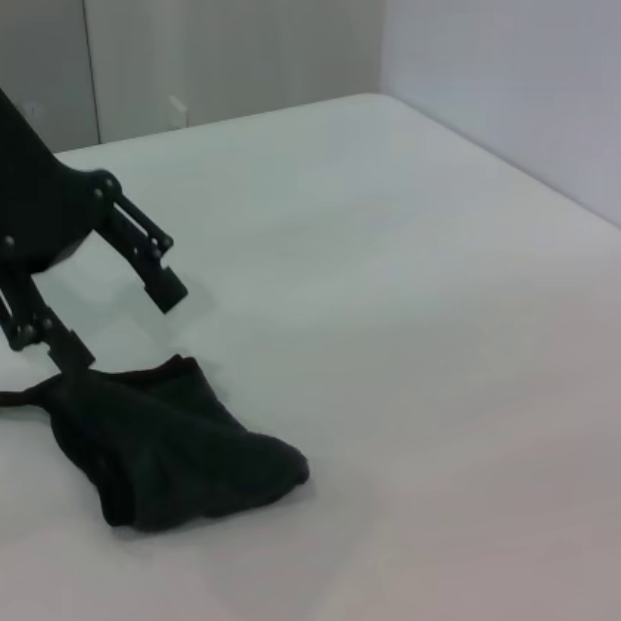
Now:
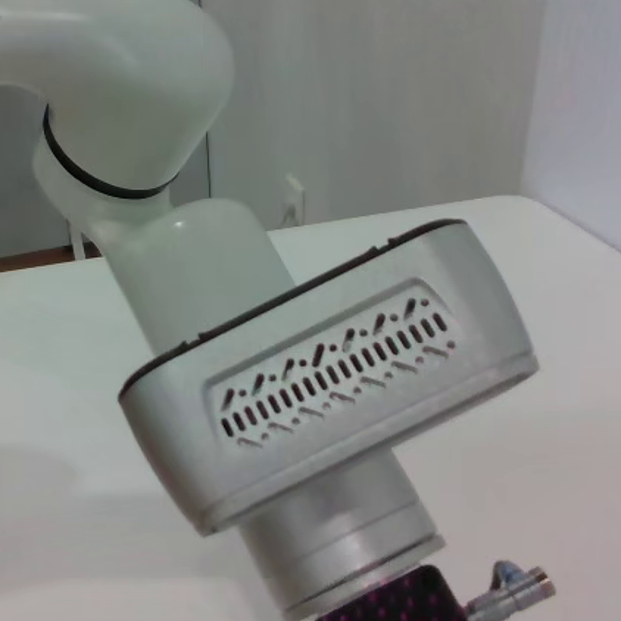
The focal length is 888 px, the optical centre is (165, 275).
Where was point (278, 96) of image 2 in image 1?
[157, 15]
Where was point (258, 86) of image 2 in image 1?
[137, 5]
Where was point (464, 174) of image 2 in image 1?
[334, 81]
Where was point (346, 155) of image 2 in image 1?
[225, 71]
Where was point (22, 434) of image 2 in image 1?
out of view
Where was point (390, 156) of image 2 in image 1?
[266, 69]
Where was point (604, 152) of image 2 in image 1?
[452, 43]
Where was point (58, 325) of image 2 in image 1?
out of view
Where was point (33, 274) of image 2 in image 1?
out of view
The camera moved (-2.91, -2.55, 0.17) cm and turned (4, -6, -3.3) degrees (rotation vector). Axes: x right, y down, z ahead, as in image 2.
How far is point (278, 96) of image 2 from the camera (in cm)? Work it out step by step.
In image 1: (157, 15)
Lens distortion: small
Without the rotation = (157, 15) rotated by (-4, 6, 3.3) degrees = (263, 83)
Shift in x = 263 - 278 = -15 px
Pixels from centre = 263 - 165 = 98 px
Depth = (focal length * move right - pixels from centre * move ahead) / shift = (888 * (-2.91) - 98 * 0.17) / (-15) = (-2584.08 - 16.66) / (-15) = -2600.74 / (-15) = 173.4 cm
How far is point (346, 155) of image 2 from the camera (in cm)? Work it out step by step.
In image 1: (225, 71)
Lens distortion: small
Without the rotation = (225, 71) rotated by (-4, 6, 3.3) degrees = (328, 140)
Shift in x = 328 - 346 = -18 px
Pixels from centre = 328 - 165 = 163 px
Depth = (focal length * move right - pixels from centre * move ahead) / shift = (888 * (-2.91) - 163 * 0.17) / (-18) = (-2584.08 - 27.71) / (-18) = -2611.79 / (-18) = 145.1 cm
